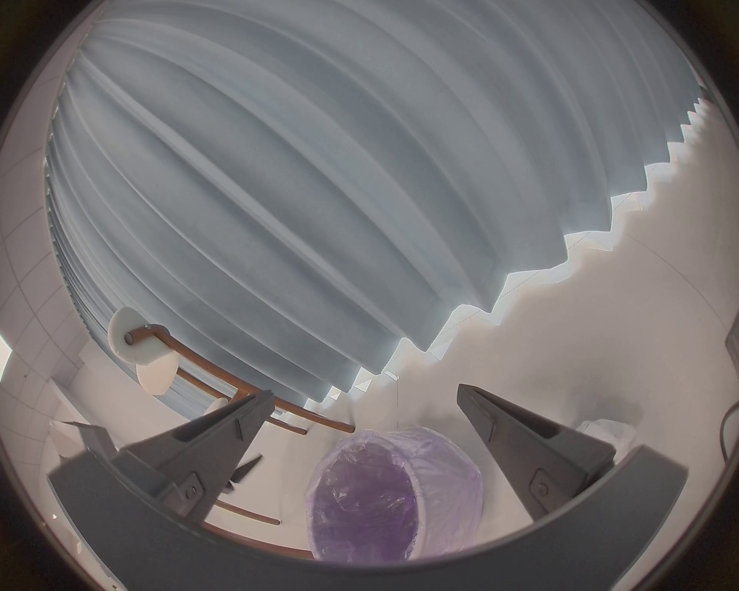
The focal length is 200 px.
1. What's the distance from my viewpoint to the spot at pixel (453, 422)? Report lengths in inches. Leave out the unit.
15.4
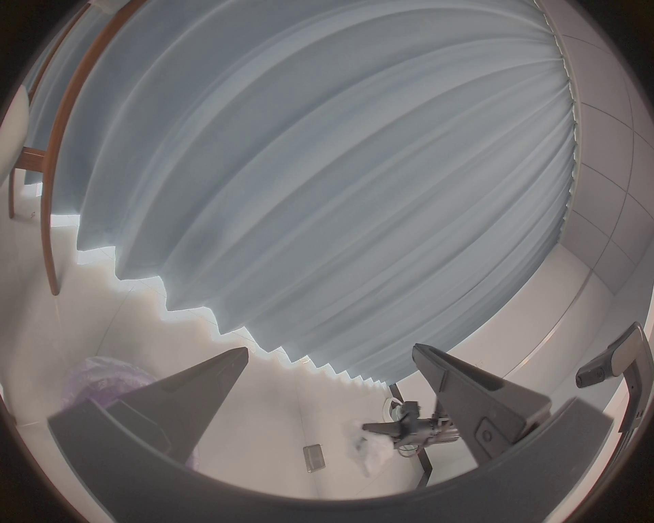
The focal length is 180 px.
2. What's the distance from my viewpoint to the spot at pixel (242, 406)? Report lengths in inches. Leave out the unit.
18.8
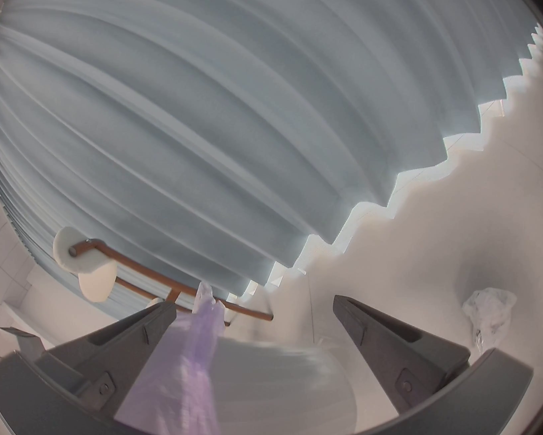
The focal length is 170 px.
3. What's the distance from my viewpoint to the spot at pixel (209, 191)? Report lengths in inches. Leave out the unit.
19.6
